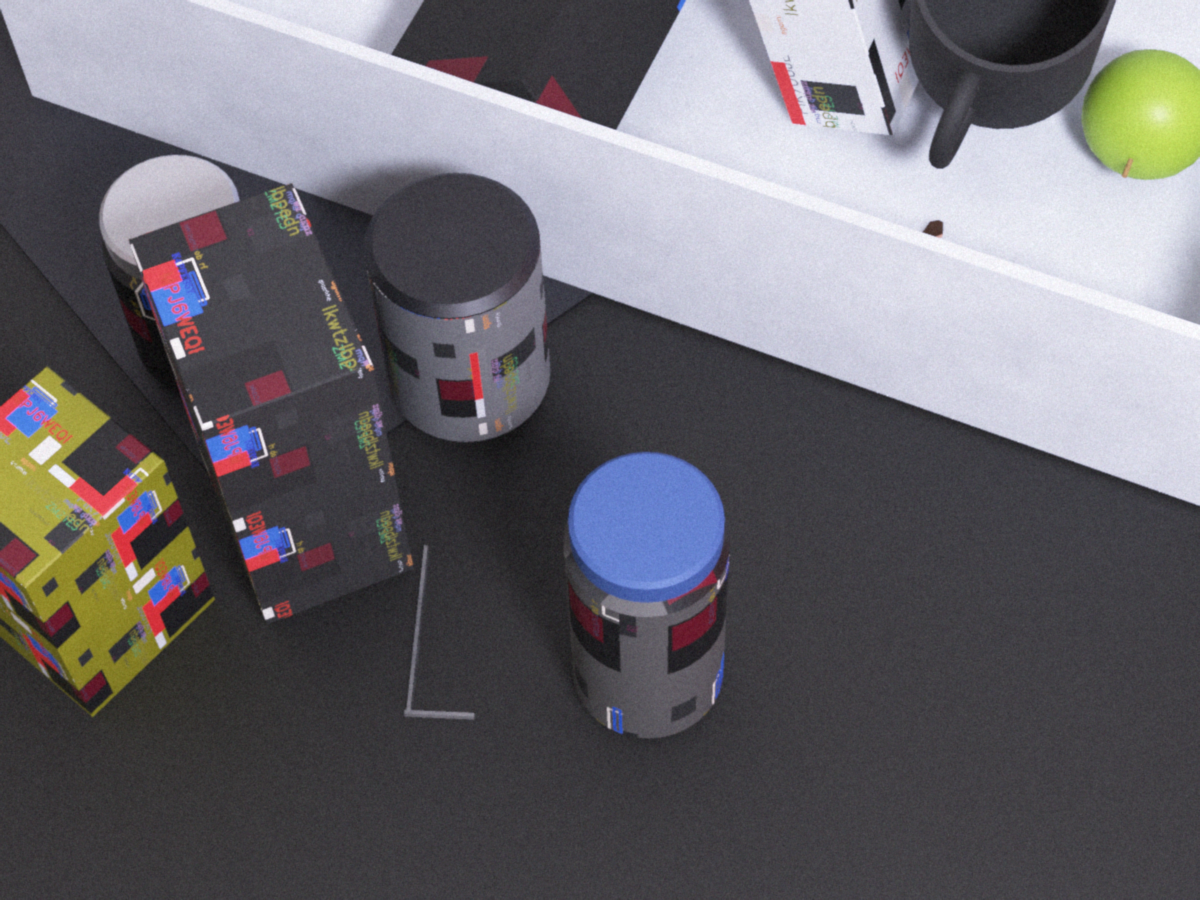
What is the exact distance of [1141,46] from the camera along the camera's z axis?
3.817 ft

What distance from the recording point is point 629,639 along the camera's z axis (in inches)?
35.60

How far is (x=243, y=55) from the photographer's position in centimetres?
105.8

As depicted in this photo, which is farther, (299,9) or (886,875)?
(299,9)

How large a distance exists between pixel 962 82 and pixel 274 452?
0.344m

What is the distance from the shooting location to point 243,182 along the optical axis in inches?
44.80

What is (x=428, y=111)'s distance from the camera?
1.033 meters

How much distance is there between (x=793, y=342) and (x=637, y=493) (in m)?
0.202

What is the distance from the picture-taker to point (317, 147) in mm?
1096

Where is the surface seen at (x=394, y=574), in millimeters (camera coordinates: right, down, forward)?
(-89, 54, 1027)

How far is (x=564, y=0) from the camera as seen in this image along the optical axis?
1.056 m

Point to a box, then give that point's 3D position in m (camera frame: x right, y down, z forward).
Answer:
(89, 544), at (-0.198, 0.037, 0.915)

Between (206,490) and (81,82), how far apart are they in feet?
0.734

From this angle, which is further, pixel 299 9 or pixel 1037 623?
pixel 299 9

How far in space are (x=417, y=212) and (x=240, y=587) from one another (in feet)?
0.602

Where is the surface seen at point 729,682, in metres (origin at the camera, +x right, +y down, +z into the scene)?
(0.055, 0.099, 1.004)

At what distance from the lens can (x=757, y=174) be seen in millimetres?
1130

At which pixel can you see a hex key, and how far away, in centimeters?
[415, 652], 101.1 centimeters

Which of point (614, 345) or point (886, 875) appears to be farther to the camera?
point (614, 345)
